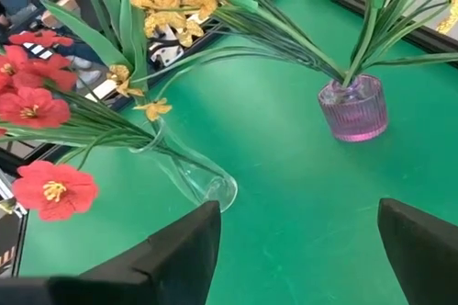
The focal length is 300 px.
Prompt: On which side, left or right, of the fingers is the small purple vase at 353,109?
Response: Confirmed: right.

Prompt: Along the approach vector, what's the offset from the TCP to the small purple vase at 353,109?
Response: Roughly 224 mm.

